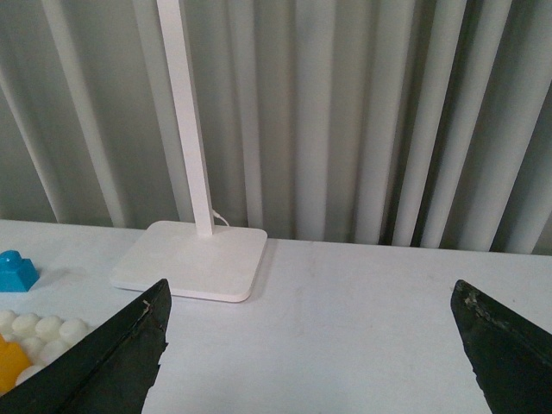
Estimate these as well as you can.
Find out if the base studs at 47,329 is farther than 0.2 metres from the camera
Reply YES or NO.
YES
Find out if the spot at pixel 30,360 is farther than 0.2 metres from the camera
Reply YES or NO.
YES
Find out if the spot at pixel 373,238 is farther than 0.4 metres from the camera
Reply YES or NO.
YES
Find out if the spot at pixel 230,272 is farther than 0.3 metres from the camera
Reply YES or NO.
YES
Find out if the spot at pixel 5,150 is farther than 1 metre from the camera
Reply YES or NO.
NO
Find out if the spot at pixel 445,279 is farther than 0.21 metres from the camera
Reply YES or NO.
YES
